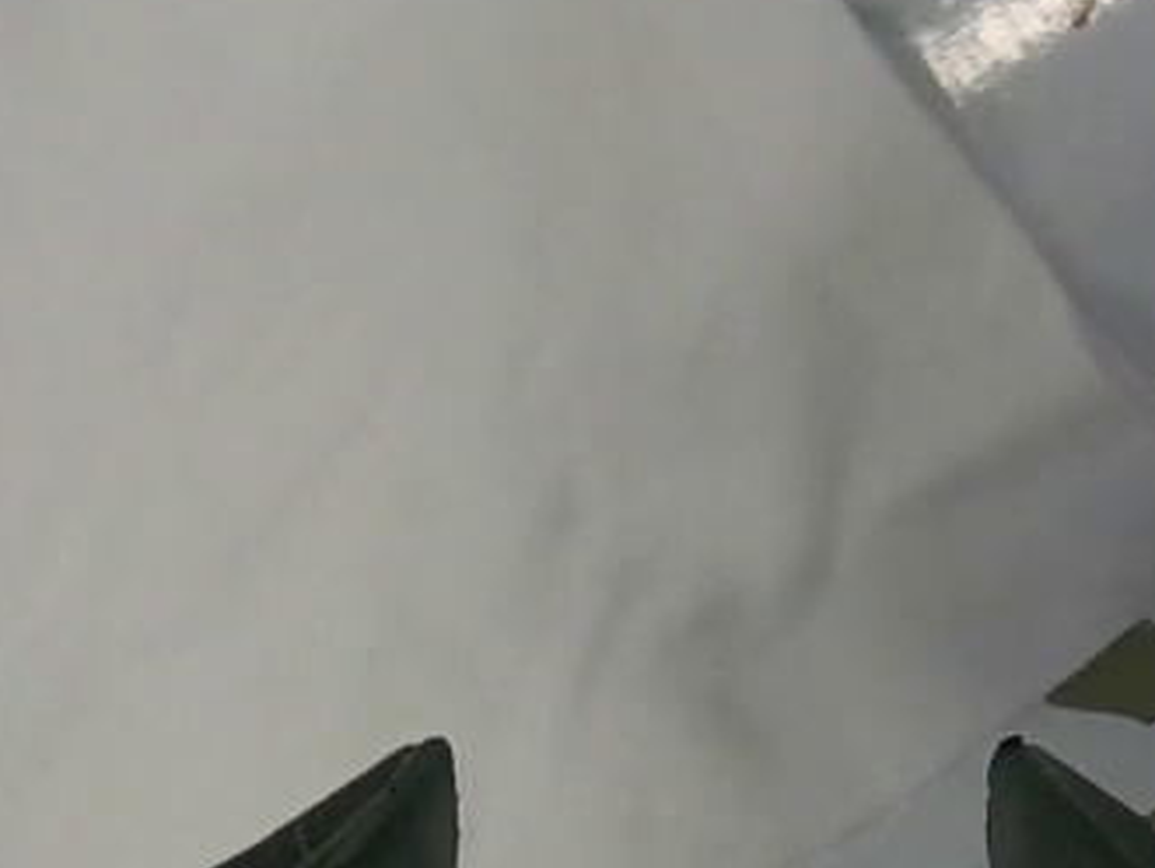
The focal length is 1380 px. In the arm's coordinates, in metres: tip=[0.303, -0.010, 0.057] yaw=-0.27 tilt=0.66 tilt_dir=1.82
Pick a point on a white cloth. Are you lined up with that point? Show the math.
White cloth: pixel (334, 267)
Going straight down, the gripper lands at: (847, 643)
Gap right in the picture ≈ -0.078 m
Gap up in the picture ≈ 0.049 m
Picture right, in the arm's axes = (cos(yaw), sin(yaw)) = (cos(-0.27), sin(-0.27)) = (0.964, -0.267)
Picture up, in the arm's axes = (-sin(yaw), cos(yaw)) = (0.267, 0.964)
Move = gap right × picture right + gap up × picture up = -0.078 × (0.964, -0.267) + 0.049 × (0.267, 0.964) = (-0.062, 0.068) m
Goal = tip + move = (0.303, -0.010) + (-0.062, 0.068) = (0.241, 0.058) m
Distance to move = √((-0.062)² + 0.068²) = 0.092 m
Lined up (within 0.02 m)? 0.092 ≥ 0.02, so no
